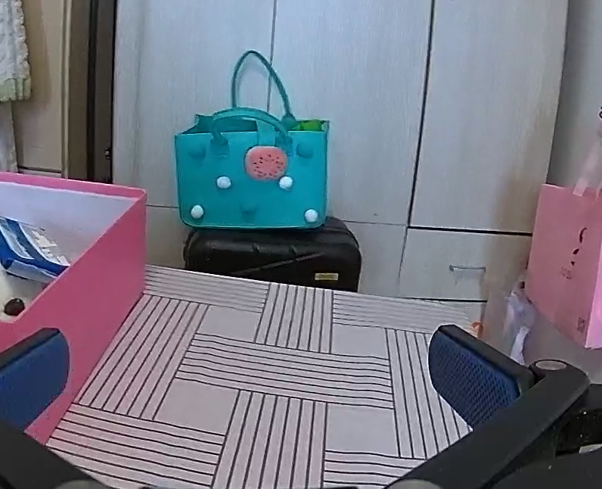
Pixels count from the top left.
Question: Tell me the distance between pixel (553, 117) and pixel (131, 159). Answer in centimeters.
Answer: Close to 101.0 cm.

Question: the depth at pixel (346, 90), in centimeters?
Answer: It's roughly 121.6 cm from the lens.

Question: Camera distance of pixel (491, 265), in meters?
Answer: Looks like 1.379 m.

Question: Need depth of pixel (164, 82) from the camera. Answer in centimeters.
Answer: Somewhere near 118.9 cm.

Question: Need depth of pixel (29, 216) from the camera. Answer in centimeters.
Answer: I'd say 55.9 cm.

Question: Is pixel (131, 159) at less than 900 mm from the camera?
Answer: nope

